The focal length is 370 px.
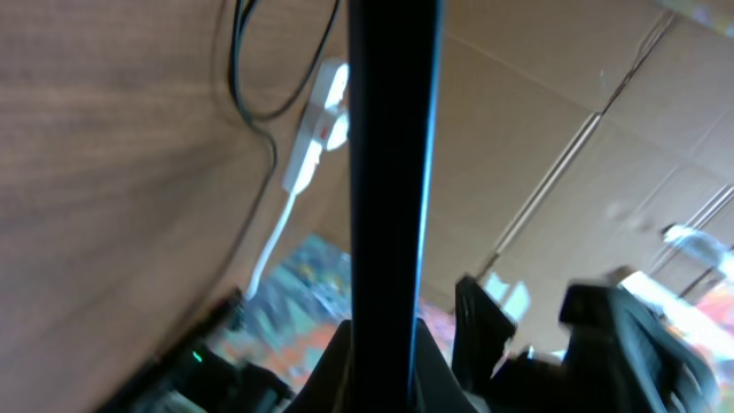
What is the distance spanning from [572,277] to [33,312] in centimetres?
98.7

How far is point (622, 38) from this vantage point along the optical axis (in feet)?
2.400

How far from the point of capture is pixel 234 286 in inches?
24.08

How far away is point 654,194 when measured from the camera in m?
0.806

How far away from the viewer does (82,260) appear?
10.18 inches

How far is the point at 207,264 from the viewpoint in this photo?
46.3 cm

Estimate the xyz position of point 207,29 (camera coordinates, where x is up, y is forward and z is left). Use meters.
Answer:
(0.122, 0.253, 0.110)

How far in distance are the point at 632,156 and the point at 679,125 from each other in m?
0.098

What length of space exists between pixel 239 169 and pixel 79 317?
19.4 centimetres

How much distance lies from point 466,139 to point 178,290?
0.678 m

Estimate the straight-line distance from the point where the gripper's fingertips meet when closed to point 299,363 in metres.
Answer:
1.251

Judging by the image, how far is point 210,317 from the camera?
564 mm

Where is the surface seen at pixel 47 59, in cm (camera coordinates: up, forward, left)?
(6.8, 17.0, 14.8)

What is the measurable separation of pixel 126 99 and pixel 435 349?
23.6 centimetres

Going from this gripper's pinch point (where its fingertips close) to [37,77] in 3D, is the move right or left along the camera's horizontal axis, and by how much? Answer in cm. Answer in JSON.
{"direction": "left", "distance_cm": 15.2}

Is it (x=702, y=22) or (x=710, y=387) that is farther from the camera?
(x=702, y=22)

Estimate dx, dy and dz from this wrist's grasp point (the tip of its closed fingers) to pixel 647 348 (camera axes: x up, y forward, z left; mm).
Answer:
(-41, 100, -149)

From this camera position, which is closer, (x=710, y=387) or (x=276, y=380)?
(x=710, y=387)

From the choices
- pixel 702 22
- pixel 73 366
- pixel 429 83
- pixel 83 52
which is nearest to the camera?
pixel 429 83

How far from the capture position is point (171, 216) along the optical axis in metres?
0.333

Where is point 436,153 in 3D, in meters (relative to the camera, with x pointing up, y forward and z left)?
(0.129, 0.894, -0.164)

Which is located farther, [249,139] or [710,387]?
[249,139]

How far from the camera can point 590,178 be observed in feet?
2.715

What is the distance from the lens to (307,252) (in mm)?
1085

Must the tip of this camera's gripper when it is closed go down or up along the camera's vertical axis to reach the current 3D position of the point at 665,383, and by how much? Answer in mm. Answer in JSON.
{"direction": "down", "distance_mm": 57}

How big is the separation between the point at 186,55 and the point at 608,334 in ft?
0.981

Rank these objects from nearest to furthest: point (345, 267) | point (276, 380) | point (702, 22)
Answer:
1. point (276, 380)
2. point (702, 22)
3. point (345, 267)
